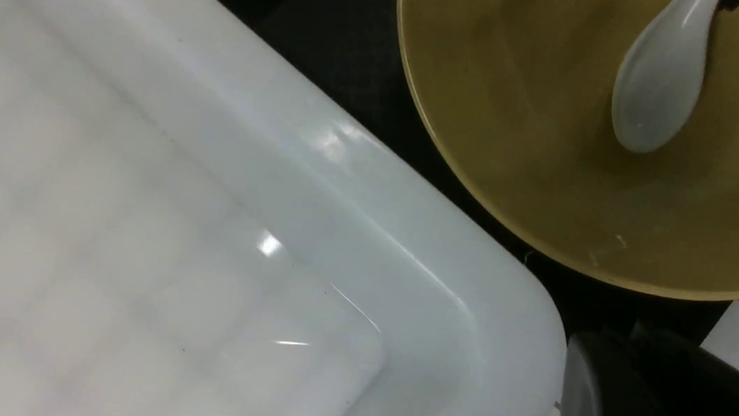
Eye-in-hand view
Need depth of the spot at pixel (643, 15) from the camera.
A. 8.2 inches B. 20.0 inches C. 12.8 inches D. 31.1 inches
C.
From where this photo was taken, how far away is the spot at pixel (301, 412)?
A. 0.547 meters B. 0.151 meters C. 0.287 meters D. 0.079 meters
C.
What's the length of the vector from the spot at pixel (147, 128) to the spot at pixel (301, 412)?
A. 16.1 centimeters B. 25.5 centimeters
A.
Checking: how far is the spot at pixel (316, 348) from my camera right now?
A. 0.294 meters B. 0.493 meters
A.
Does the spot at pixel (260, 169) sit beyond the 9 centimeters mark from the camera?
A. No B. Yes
B.
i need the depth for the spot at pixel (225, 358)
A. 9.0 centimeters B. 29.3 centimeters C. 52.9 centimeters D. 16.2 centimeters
B.
